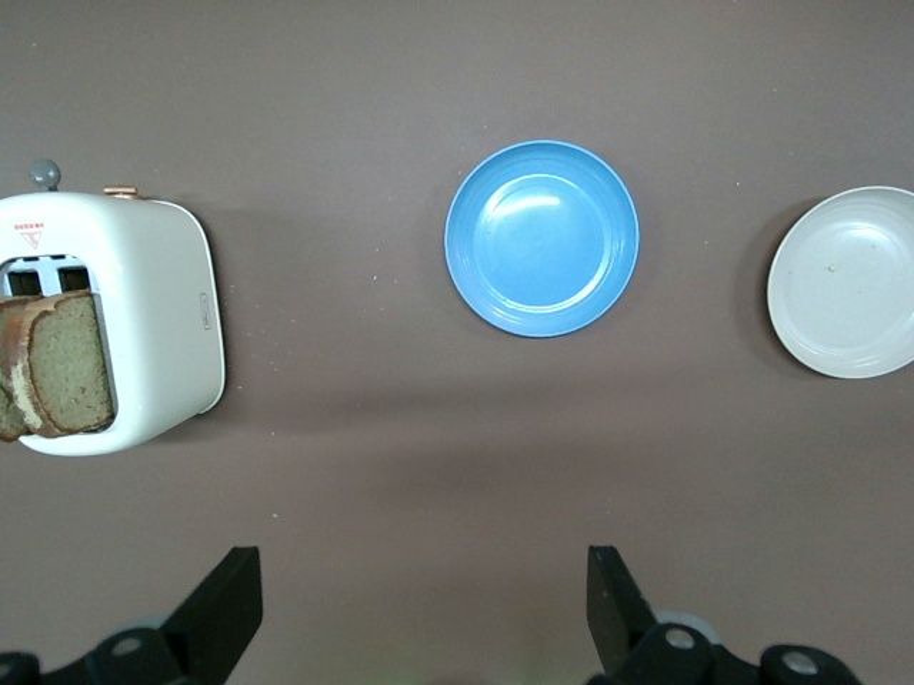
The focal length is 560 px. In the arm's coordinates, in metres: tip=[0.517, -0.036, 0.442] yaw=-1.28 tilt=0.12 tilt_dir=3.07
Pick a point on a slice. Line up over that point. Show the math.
Slice: at (54, 371)
Spot straight below the gripper: (468, 324)
Error right in the image ≈ -0.303 m
Error up in the image ≈ 0.003 m
Image right, in the arm's axes = (cos(yaw), sin(yaw)) = (cos(-1.28), sin(-1.28)) = (0.287, -0.958)
Image up, in the arm's axes = (-sin(yaw), cos(yaw)) = (0.958, 0.287)
Move = error right × image right + error up × image up = -0.303 × (0.287, -0.958) + 0.003 × (0.958, 0.287) = (-0.084, 0.291) m
Goal = tip + move = (0.517, -0.036) + (-0.084, 0.291) = (0.433, 0.255) m
Distance to move = √((-0.084)² + 0.291²) = 0.303 m
Lined up to begin with (within 0.02 m)? 0.303 ≥ 0.02, so no
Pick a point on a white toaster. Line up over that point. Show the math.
White toaster: at (132, 249)
Spot straight below the gripper: (468, 324)
Error right in the image ≈ -0.276 m
Error up in the image ≈ 0.091 m
Image right, in the arm's axes = (cos(yaw), sin(yaw)) = (cos(-1.28), sin(-1.28)) = (0.287, -0.958)
Image up, in the arm's axes = (-sin(yaw), cos(yaw)) = (0.958, 0.287)
Move = error right × image right + error up × image up = -0.276 × (0.287, -0.958) + 0.091 × (0.958, 0.287) = (0.008, 0.291) m
Goal = tip + move = (0.517, -0.036) + (0.008, 0.291) = (0.525, 0.255) m
Distance to move = √(0.008² + 0.291²) = 0.291 m
Lined up to begin with (within 0.02 m)? 0.291 ≥ 0.02, so no
